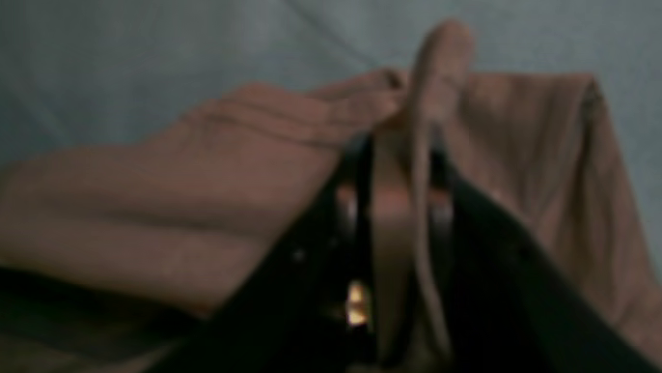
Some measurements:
Q: Using depth, how far is pixel <576, 151> from pixel <550, 324>? Round it.
A: Between pixel <576, 151> and pixel <550, 324>, the distance is 11 centimeters.
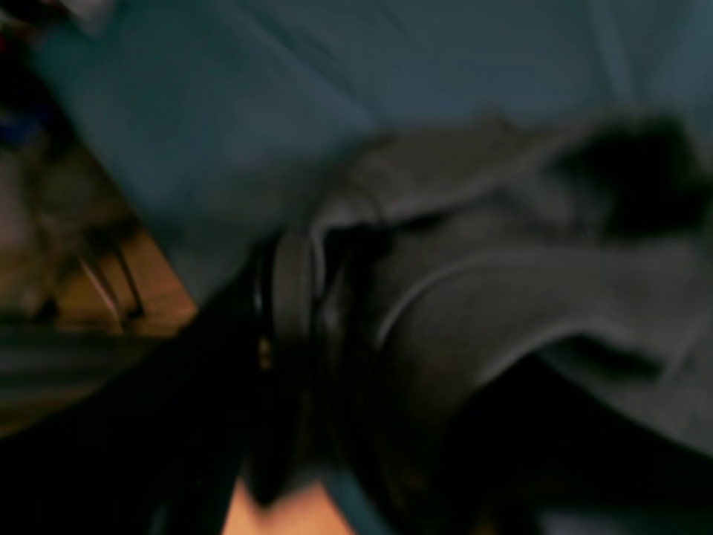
Q: Using depth, how far is pixel <54, 39> from pixel <333, 53>? Round it.
A: Between pixel <54, 39> and pixel <333, 53>, the distance is 29 centimeters.
